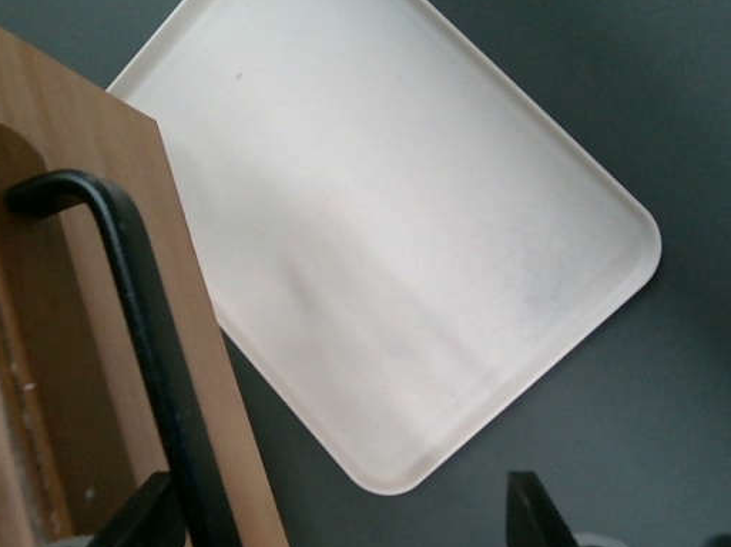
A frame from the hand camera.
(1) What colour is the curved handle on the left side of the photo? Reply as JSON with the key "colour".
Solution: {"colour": "black"}
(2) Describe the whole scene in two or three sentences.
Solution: A pale, empty tray with a raised rim lies at an angle on a dark grey surface. On the left, a wooden piece with a black bar handle covers part of the tray. Dark gripper parts show along the bottom edge.
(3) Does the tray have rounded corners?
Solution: Yes, they are rounded.
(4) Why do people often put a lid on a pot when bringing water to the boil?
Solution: A lid traps heat, so the water boils sooner.
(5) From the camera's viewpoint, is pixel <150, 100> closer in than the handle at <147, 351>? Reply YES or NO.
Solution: NO
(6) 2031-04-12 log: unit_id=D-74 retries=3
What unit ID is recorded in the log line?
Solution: The unit ID recorded is D-74.
